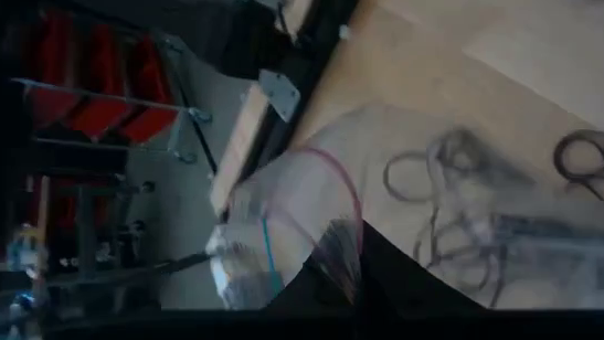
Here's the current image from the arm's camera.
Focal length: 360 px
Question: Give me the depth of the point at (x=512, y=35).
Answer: roughly 27.9 centimeters

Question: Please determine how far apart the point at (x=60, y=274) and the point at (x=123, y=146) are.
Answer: roughly 116.9 centimeters

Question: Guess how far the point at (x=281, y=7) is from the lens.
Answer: roughly 56.3 centimeters

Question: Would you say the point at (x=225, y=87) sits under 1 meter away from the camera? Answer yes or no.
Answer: no

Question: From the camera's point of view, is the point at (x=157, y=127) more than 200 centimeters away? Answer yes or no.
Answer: yes

